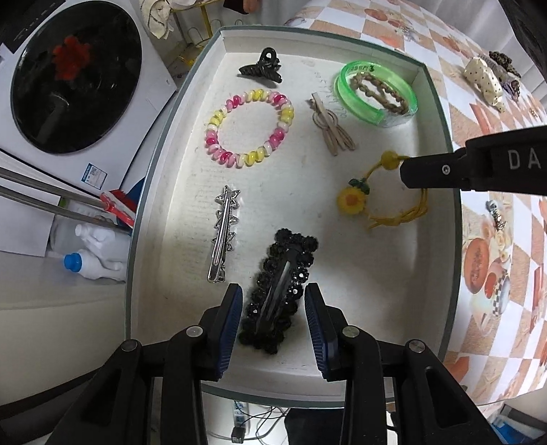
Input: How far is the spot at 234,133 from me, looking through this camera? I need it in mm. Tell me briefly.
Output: The range from the camera to the spot at 234,133 is 161 millimeters.
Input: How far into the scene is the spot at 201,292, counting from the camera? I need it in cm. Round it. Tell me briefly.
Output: Relative to the camera, the spot at 201,292 sits at a depth of 14 centimeters.
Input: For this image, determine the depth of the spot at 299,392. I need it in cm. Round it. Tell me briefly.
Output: The spot at 299,392 has a depth from the camera of 11 centimeters.
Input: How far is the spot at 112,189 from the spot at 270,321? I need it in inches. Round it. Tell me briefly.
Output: The spot at 270,321 lies at a distance from the spot at 112,189 of about 34 inches.
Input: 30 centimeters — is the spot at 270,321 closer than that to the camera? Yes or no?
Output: Yes.
